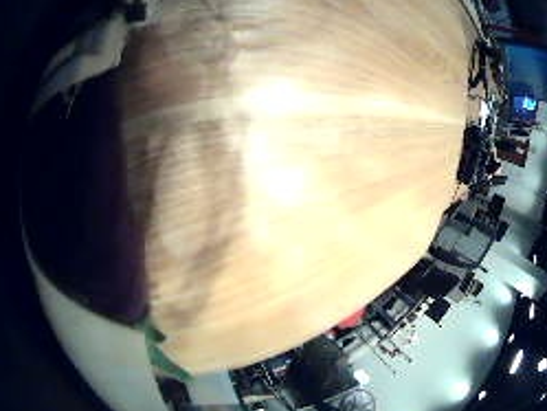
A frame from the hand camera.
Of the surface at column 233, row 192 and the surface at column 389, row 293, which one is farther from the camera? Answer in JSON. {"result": "surface at column 389, row 293"}
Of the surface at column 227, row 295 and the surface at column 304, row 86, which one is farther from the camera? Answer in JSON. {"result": "surface at column 227, row 295"}
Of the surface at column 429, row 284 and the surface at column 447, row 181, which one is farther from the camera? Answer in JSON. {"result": "surface at column 429, row 284"}
